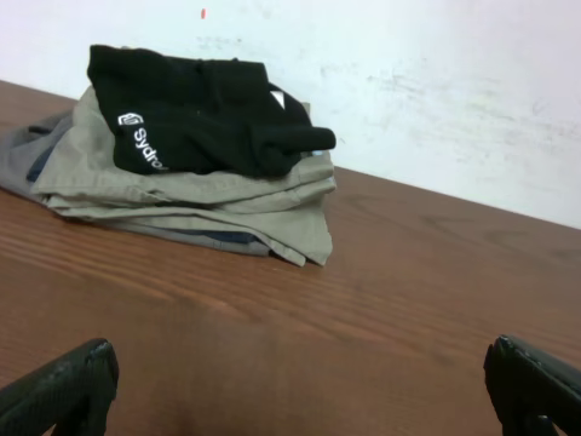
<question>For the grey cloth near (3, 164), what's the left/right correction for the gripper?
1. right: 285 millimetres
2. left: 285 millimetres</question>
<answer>2</answer>
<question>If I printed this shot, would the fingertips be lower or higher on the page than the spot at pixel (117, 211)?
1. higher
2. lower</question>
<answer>2</answer>
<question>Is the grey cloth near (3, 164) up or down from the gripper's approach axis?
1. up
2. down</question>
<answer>2</answer>
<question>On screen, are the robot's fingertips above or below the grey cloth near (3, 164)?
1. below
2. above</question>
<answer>1</answer>
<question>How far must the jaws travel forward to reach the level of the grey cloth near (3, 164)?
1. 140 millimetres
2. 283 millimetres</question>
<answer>2</answer>
